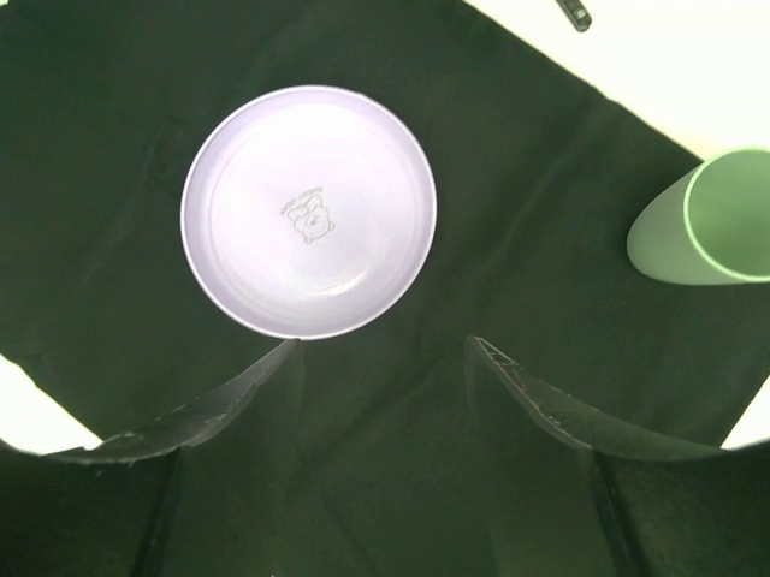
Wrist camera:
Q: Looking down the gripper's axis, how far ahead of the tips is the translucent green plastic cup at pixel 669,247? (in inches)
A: 5.1 in.
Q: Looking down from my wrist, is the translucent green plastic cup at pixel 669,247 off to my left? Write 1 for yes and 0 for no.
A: 0
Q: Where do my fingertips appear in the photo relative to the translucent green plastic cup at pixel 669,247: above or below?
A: Below.
